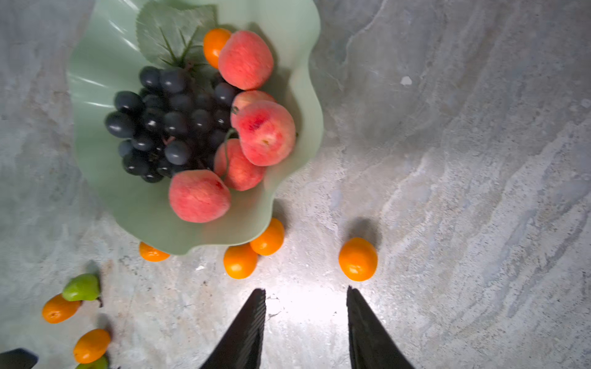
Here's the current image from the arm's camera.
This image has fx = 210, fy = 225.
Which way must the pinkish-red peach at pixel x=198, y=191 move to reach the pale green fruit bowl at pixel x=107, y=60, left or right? left
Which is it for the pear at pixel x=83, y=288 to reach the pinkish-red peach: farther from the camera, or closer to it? closer
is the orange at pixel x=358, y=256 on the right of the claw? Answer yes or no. yes
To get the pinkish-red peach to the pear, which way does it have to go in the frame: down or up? down
